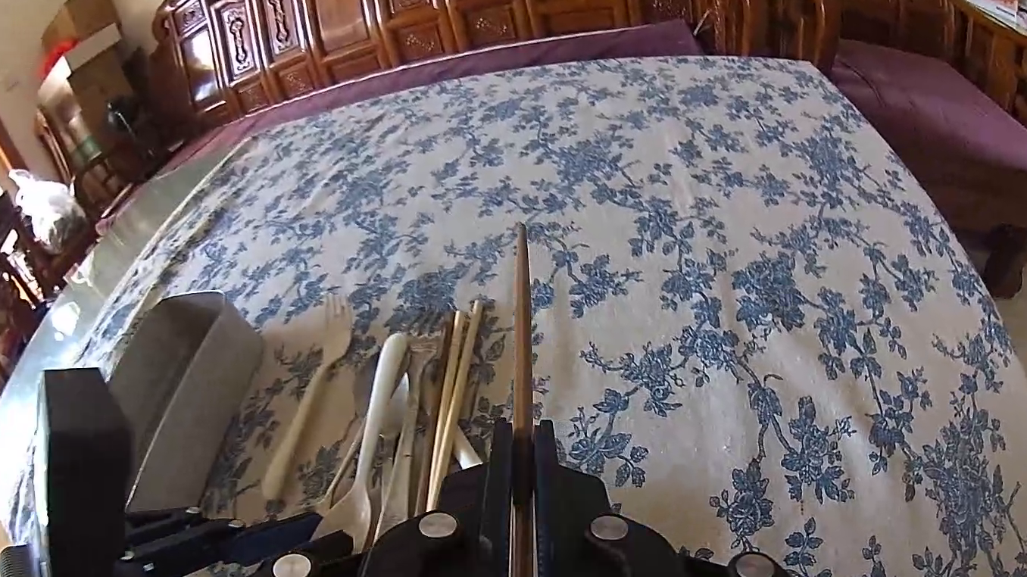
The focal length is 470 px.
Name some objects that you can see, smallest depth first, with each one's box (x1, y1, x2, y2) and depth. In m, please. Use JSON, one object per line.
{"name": "gray plastic box", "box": [109, 292, 264, 511], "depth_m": 0.203}
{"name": "white spoon", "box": [312, 333, 407, 552], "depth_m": 0.223}
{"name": "light wooden chopstick", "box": [426, 300, 484, 510], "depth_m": 0.248}
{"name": "white fork", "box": [261, 294, 354, 501], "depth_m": 0.336}

